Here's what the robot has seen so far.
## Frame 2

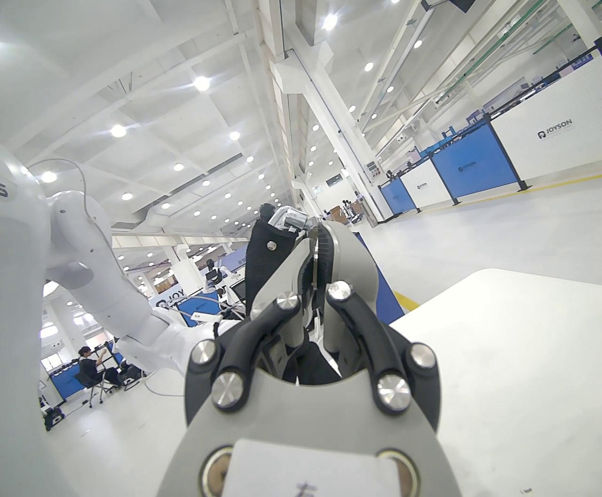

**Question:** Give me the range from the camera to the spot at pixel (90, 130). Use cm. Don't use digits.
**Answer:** Three hundred four centimetres

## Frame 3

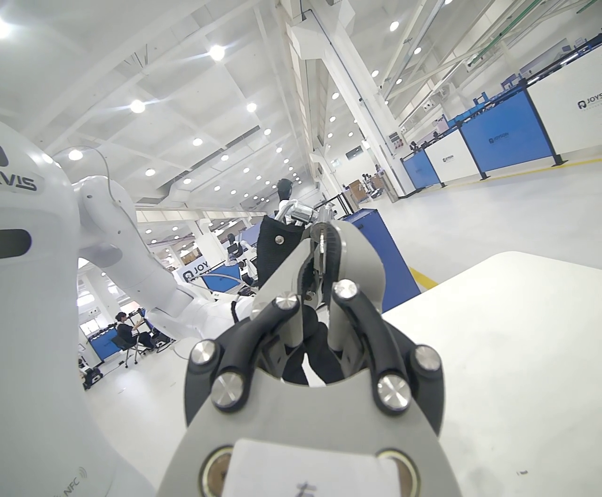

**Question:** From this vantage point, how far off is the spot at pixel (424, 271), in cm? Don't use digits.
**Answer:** Two hundred twelve centimetres

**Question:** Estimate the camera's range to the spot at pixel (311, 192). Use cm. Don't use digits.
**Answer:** Six hundred twenty-one centimetres

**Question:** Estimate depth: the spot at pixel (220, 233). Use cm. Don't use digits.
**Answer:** Six hundred nineteen centimetres

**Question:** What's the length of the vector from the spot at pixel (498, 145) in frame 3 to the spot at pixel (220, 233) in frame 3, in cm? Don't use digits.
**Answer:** Six hundred five centimetres

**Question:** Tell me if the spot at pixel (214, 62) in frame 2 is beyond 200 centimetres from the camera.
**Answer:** Yes

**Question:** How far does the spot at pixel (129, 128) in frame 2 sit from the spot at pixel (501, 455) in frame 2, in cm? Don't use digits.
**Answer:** Four hundred sixty-six centimetres

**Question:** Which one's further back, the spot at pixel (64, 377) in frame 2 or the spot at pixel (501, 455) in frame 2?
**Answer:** The spot at pixel (64, 377) in frame 2

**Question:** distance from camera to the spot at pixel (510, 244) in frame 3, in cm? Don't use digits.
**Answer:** One hundred seventy centimetres

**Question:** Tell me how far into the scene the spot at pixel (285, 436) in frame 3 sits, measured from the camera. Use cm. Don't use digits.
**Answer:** Five centimetres

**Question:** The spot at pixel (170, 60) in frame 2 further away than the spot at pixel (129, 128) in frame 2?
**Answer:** No

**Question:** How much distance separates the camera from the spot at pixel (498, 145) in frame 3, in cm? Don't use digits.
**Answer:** Three hundred twenty centimetres

